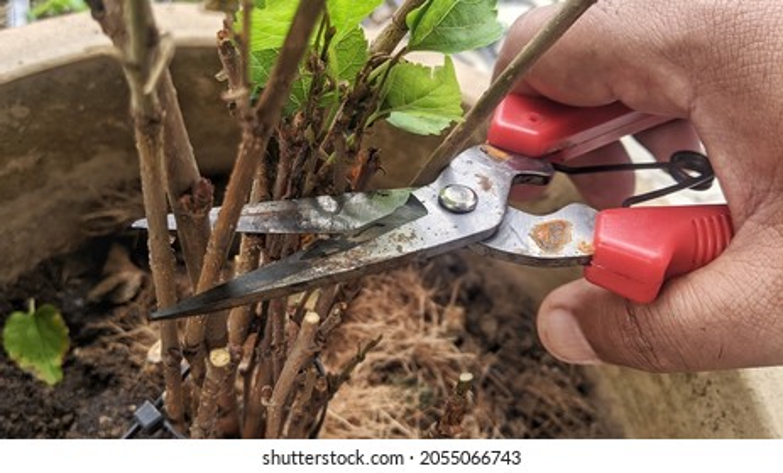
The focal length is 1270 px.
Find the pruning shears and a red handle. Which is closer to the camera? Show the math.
Pruning shears: pixel (486, 217), depth ~ 34.0 cm
Red handle: pixel (562, 127), depth ~ 37.7 cm
Compare the depths: 34.0 < 37.7
Closer: pruning shears
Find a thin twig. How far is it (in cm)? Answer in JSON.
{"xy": [291, 372], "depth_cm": 33.6}
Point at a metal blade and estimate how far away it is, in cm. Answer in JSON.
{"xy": [371, 244], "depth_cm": 31.8}
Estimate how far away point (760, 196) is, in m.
0.342
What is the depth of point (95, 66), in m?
0.399
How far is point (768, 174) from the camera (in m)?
0.341
